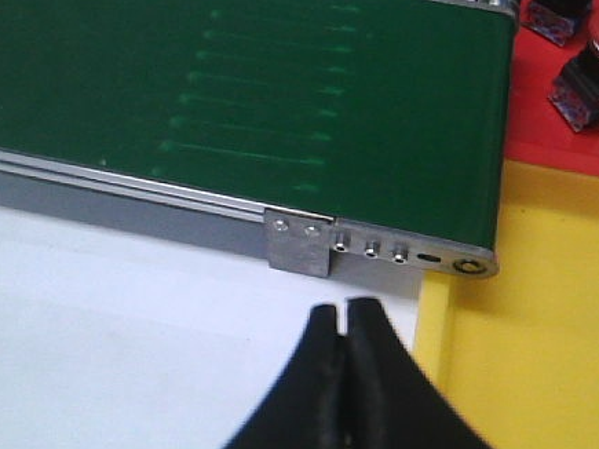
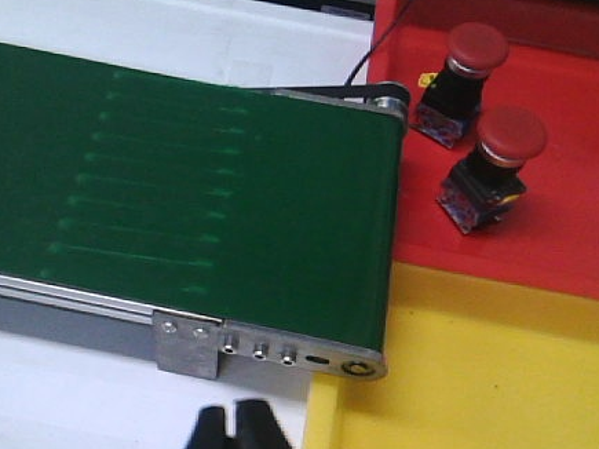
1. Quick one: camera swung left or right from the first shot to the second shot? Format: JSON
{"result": "right"}
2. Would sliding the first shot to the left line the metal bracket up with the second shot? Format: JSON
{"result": "yes"}
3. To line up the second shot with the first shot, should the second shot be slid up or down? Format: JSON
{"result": "up"}
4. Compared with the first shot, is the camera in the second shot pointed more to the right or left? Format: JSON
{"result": "right"}
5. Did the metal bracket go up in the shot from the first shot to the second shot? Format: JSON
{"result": "no"}
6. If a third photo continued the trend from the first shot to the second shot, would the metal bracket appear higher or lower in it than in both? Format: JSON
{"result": "lower"}
